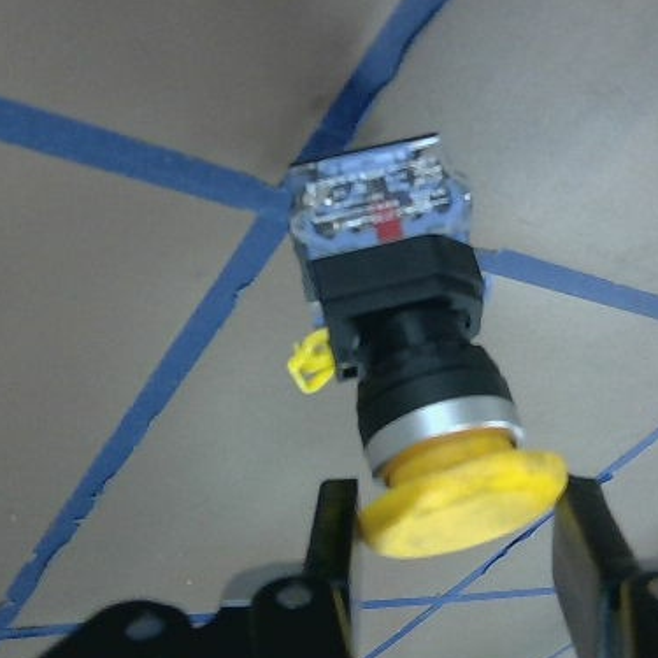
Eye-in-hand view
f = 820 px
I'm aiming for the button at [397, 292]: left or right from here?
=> From what I can see, left.
